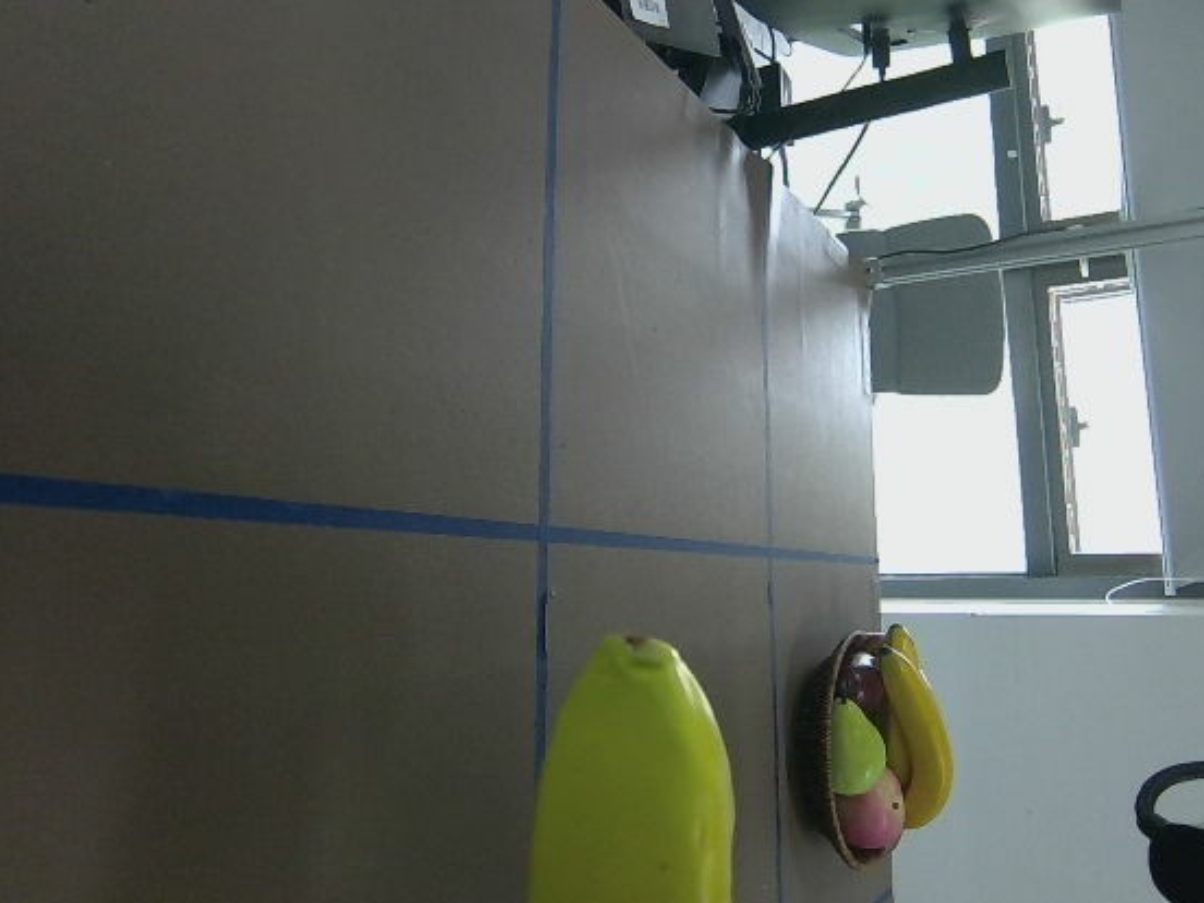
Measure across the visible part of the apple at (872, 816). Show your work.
Physical size ≈ 6.6 cm
Endpoints: (841, 832), (901, 802)
Apparent size = √((901 − 841)² + (832 − 802)²) = 67 px
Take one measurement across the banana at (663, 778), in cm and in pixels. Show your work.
Physical size ≈ 3.0 cm
Endpoints: (542, 775), (729, 780)
Apparent size = √((729 − 542)² + (780 − 775)²) = 187 px
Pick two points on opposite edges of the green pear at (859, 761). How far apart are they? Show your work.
Physical size ≈ 7.9 cm
Endpoints: (859, 707), (859, 792)
Apparent size = 792 − 707 = 85 px
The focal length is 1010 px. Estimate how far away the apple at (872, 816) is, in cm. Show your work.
Distance = focal length × physical size ÷ apparent size = 1010 × 6.6 ÷ 67 = 99.5 cm
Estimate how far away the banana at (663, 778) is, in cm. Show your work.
Distance = focal length × physical size ÷ apparent size = 1010 × 3.0 ÷ 187 = 16.2 cm
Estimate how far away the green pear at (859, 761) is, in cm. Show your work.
Distance = focal length × physical size ÷ apparent size = 1010 × 7.9 ÷ 85 = 93.9 cm
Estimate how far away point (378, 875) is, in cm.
47.7
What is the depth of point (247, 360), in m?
0.434
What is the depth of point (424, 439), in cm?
53.2
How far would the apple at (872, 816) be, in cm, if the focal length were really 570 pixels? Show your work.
Distance = focal length × physical size ÷ apparent size = 570 × 6.6 ÷ 67 = 56.1 cm
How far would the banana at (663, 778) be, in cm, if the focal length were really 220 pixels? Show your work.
Distance = focal length × physical size ÷ apparent size = 220 × 3.0 ÷ 187 = 3.5 cm
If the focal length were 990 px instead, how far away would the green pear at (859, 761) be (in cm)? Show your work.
Distance = focal length × physical size ÷ apparent size = 990 × 7.9 ÷ 85 = 92.0 cm
